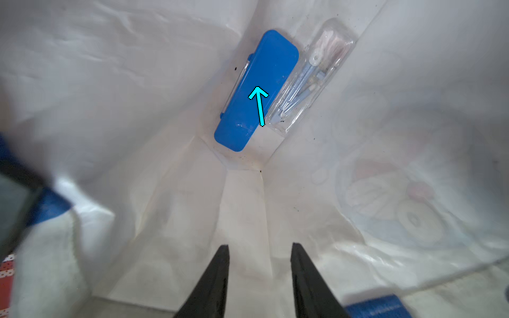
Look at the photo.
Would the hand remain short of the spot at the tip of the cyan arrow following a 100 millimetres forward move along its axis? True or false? true
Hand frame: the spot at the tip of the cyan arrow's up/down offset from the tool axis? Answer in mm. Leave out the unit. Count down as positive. -57
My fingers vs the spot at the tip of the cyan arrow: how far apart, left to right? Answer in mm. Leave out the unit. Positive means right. 3
